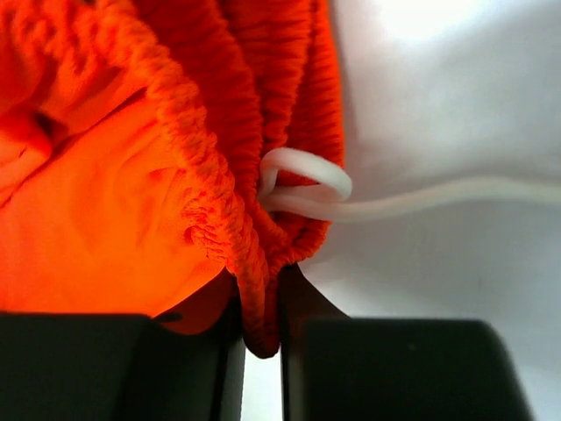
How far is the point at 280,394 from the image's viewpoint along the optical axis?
6.3 centimetres

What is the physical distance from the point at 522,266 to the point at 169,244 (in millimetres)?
149

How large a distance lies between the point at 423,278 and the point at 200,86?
0.395 ft

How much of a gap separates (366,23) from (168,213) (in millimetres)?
110

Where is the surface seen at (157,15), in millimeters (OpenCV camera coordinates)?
(-41, -66, 111)

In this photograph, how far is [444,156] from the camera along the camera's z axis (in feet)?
0.40

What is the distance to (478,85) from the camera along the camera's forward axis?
0.11 m

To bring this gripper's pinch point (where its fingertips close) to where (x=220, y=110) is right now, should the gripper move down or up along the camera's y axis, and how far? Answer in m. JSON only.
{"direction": "up", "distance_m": 0.052}

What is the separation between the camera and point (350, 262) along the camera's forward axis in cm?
16.6

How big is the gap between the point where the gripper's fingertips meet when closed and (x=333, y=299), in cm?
5.6

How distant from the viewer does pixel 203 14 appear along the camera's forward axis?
0.11m

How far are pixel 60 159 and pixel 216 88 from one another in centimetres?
10.5

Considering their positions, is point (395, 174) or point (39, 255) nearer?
point (395, 174)

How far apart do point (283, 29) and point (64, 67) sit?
8.8 cm

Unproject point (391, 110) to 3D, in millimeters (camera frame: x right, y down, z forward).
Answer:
(40, -38, 124)

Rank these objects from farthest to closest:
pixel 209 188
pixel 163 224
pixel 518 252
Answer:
pixel 163 224 → pixel 518 252 → pixel 209 188

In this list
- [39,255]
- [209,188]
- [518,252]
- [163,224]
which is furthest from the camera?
[39,255]

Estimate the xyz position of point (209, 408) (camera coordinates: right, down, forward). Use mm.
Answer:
(-13, 36, 63)

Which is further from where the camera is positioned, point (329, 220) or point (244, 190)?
point (329, 220)

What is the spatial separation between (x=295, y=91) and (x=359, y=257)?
0.08 metres

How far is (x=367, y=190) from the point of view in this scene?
0.14 meters

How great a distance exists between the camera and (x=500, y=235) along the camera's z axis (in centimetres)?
12.6

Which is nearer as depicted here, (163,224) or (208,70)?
(208,70)

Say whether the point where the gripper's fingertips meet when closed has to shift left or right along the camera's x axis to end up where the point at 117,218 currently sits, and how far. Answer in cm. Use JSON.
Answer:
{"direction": "left", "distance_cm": 7.6}

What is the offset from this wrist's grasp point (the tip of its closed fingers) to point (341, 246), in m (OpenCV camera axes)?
(0.035, -0.002, 0.015)

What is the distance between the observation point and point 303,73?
0.12 m

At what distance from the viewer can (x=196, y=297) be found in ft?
0.30
